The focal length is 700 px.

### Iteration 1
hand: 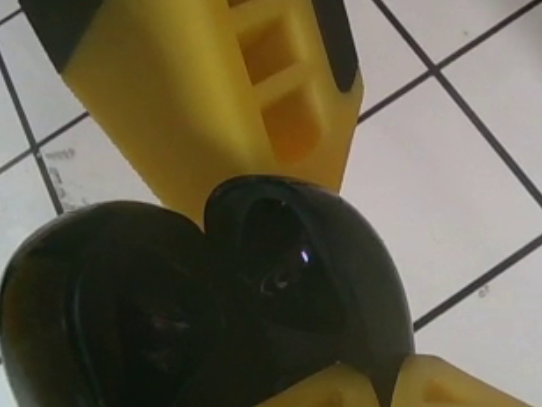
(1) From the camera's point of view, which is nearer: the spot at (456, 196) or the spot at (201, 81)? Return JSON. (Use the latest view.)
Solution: {"value": "spot at (201, 81)"}
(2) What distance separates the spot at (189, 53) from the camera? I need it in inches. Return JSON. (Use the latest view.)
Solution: {"value_in": 3.8}

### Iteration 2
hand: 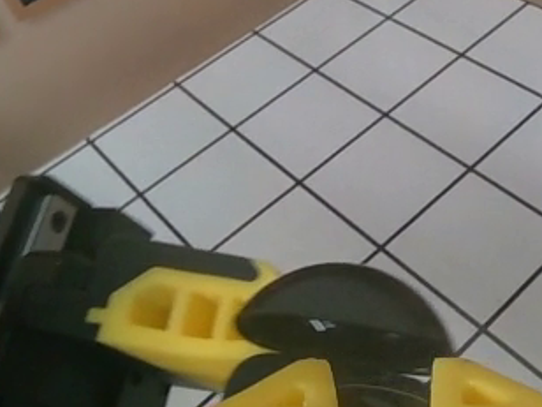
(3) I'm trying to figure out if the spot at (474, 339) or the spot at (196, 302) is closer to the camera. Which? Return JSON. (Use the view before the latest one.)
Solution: {"value": "spot at (196, 302)"}
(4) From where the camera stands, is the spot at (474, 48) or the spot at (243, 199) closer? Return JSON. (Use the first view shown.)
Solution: {"value": "spot at (243, 199)"}

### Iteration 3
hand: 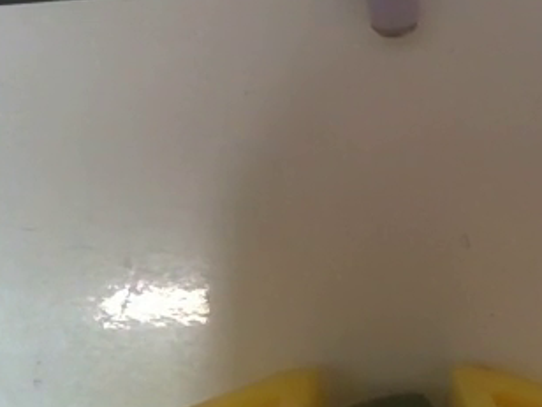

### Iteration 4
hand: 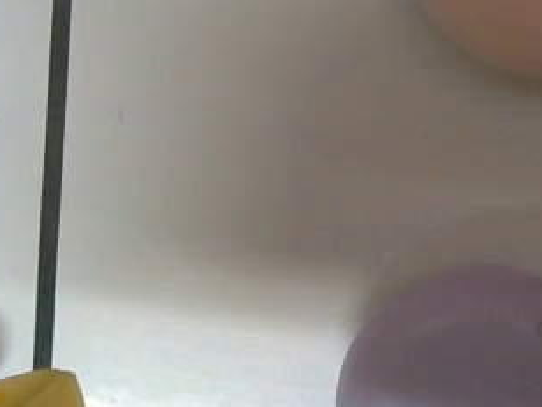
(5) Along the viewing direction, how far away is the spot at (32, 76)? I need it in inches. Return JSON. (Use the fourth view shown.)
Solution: {"value_in": 5.5}
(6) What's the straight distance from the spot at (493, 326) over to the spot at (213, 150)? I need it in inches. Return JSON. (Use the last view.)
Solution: {"value_in": 2.3}
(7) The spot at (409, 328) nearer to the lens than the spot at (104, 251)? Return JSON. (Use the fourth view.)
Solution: {"value": true}
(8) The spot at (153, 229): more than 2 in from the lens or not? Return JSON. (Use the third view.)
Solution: {"value": true}
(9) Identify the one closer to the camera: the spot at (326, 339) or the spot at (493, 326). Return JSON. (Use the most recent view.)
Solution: {"value": "spot at (493, 326)"}
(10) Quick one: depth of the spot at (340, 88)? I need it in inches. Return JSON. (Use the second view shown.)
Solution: {"value_in": 25.3}
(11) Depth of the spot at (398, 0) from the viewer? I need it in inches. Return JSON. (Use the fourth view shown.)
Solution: {"value_in": 4.7}
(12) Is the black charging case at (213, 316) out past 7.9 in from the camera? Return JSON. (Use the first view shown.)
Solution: {"value": false}
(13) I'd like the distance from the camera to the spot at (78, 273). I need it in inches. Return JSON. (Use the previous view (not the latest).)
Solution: {"value_in": 3.8}
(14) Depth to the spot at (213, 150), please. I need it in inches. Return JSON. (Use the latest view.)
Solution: {"value_in": 5.2}
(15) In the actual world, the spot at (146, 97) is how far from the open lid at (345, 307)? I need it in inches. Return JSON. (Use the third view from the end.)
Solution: {"value_in": 23.4}
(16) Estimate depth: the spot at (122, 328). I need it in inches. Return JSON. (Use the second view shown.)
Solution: {"value_in": 6.6}
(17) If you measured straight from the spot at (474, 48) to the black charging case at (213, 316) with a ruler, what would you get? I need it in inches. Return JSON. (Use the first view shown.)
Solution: {"value_in": 11.0}
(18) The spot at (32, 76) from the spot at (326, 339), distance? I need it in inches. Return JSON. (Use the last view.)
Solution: {"value_in": 3.0}
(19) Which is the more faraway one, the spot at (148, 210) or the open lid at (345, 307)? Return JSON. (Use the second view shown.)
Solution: {"value": "spot at (148, 210)"}
